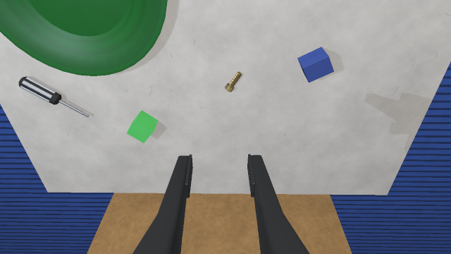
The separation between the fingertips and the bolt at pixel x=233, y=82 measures 27 cm.
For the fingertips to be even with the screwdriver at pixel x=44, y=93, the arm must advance 26 cm.
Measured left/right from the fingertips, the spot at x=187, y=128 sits 6 cm left.
